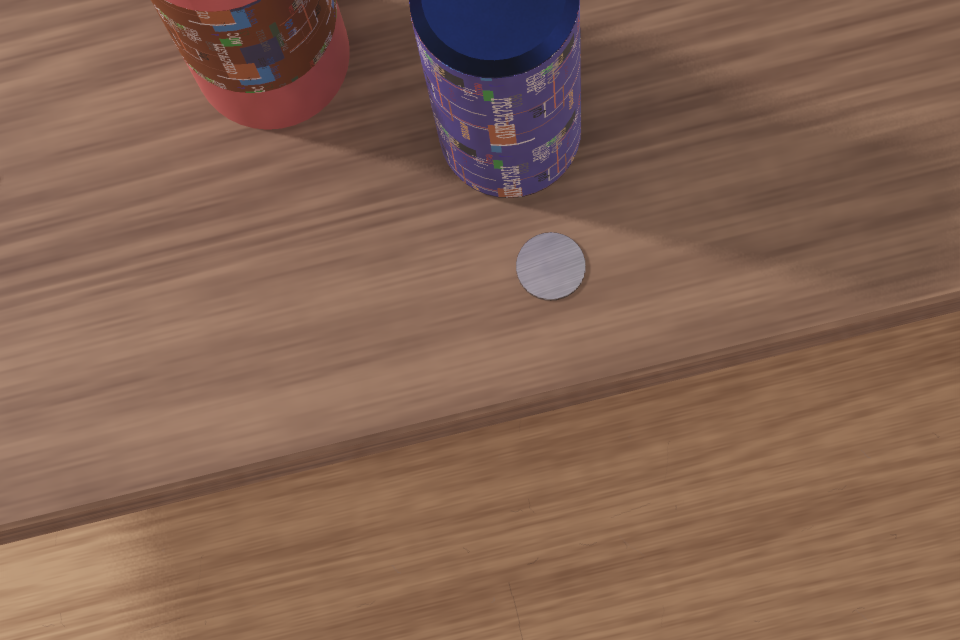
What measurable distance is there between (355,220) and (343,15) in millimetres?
82

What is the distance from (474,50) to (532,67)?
0.73 inches

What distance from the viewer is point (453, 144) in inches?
26.75

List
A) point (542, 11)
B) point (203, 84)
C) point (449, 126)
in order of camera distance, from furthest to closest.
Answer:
point (203, 84) → point (449, 126) → point (542, 11)

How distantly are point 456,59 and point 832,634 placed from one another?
0.84 metres

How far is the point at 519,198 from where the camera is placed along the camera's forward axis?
721 mm

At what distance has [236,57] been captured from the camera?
660mm

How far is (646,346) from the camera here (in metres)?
0.70

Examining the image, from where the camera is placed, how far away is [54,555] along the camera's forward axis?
1.39 meters

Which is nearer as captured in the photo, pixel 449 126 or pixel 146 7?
pixel 449 126

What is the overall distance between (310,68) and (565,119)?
0.10 m

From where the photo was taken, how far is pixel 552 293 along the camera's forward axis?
70.9 cm

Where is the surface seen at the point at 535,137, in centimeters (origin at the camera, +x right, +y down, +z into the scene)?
(1.9, -6.2, 65.7)

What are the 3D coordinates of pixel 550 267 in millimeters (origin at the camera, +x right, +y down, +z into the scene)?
(26, -19, 712)

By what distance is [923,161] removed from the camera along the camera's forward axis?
716 millimetres

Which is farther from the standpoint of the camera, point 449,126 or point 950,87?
point 950,87

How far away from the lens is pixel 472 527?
54.08 inches
